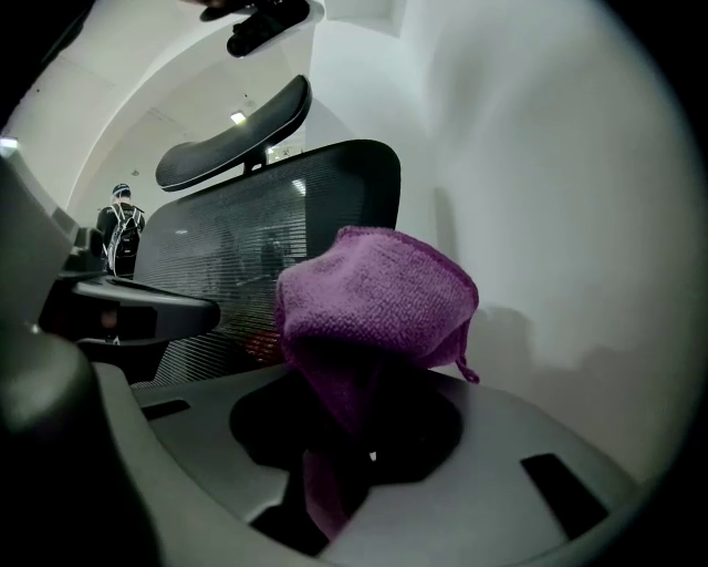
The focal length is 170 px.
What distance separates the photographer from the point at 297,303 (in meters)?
0.07

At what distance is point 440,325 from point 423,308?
0.01 m

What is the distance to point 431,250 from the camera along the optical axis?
69 millimetres

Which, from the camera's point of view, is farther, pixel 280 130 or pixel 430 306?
pixel 280 130

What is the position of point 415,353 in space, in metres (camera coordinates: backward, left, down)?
(-0.062, -0.026, 0.029)

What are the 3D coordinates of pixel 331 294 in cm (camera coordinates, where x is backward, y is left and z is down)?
(-6.5, 0.8, 0.5)

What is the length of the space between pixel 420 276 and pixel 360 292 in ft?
0.09

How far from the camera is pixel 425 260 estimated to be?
0.07 meters

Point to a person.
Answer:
(120, 228)

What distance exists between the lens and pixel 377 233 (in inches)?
2.92

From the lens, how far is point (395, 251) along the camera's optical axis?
0.07 metres

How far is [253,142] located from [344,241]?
231 millimetres

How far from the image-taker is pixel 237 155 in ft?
0.58

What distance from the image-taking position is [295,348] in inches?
2.70

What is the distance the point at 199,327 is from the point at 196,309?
0.57 inches

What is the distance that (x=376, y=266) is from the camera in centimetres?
6.7

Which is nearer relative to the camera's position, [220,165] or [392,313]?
[392,313]

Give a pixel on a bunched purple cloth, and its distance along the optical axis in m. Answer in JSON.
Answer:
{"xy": [376, 299], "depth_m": 0.062}
